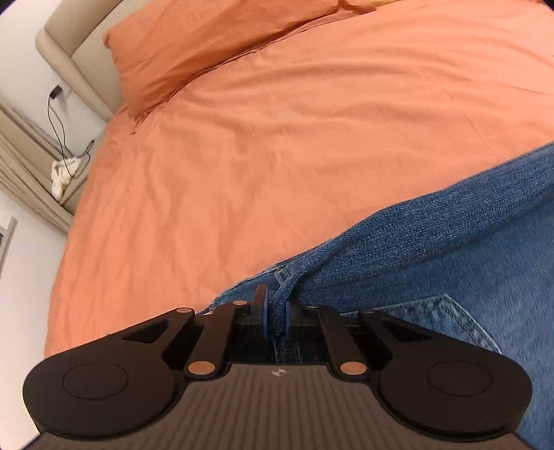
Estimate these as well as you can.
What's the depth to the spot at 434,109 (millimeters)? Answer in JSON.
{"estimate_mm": 229}
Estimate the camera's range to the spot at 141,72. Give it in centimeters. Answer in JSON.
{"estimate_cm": 51.5}
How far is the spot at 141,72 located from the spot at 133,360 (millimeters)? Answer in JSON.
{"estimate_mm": 752}
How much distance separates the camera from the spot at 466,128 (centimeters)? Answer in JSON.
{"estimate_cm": 20.3}
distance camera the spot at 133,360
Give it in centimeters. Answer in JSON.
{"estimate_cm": 5.9}
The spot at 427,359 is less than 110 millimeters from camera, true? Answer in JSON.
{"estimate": true}
